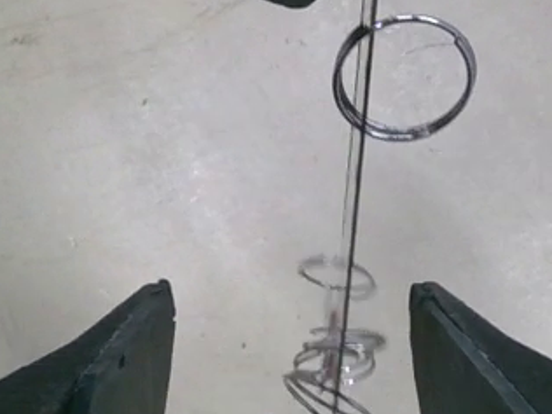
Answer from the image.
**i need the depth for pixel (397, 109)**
38.8 cm

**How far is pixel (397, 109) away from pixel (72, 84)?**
17.0 cm

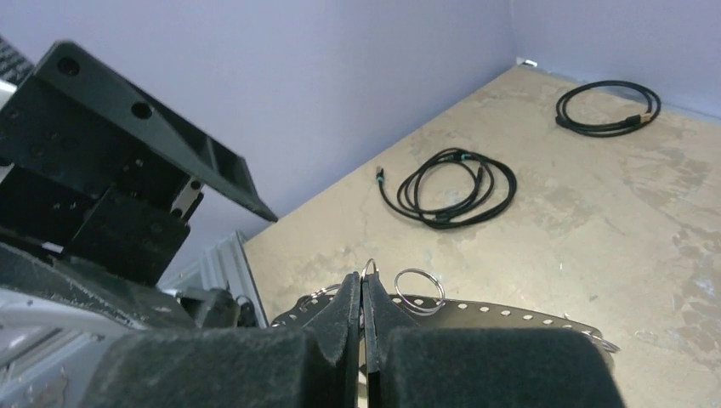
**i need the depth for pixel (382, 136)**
79.5 cm

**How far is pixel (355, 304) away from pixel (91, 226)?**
16.4 cm

